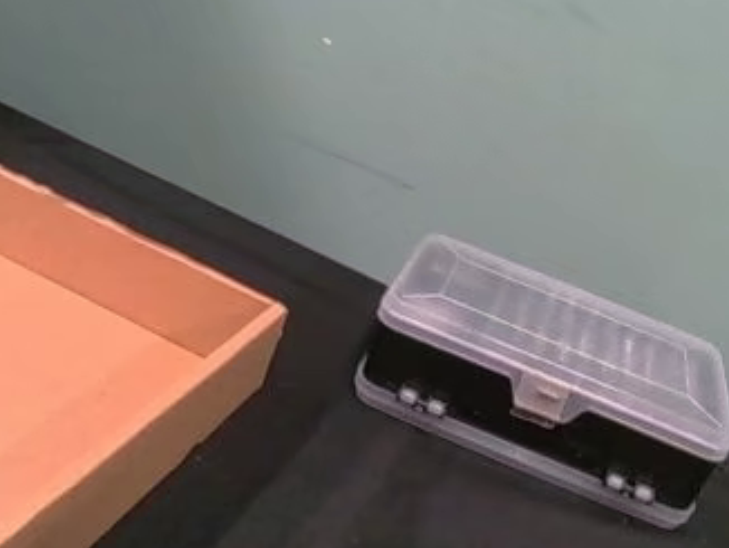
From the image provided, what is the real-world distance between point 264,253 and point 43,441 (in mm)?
186

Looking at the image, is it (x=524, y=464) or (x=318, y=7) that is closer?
(x=524, y=464)

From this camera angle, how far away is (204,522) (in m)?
0.298

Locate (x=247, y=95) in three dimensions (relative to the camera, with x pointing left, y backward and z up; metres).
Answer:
(0.102, -0.780, 0.157)

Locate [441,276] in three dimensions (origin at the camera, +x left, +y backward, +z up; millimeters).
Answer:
(-35, -402, -1)

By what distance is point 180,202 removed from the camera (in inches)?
19.30

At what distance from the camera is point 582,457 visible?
365mm

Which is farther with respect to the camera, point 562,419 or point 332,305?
point 332,305

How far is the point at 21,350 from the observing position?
0.345 meters

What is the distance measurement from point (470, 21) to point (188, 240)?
1.095 feet

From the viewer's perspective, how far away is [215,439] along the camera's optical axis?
0.335 metres

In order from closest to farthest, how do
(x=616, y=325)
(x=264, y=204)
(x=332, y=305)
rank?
(x=616, y=325)
(x=332, y=305)
(x=264, y=204)

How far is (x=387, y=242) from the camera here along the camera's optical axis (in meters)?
0.775

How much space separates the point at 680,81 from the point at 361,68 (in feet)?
0.833

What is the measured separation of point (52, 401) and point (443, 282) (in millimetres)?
171

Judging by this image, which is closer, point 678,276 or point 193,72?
point 678,276

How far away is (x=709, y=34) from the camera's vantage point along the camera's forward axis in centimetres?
61.9

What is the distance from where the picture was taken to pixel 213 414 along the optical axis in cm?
32.8

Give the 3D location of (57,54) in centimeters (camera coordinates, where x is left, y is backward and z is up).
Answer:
(29.0, -84.7, 20.7)

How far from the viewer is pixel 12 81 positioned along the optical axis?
88.0 centimetres

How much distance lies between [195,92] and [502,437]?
53.1cm

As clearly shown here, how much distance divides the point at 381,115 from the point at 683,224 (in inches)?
10.19

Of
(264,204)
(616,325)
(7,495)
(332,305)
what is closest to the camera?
(7,495)
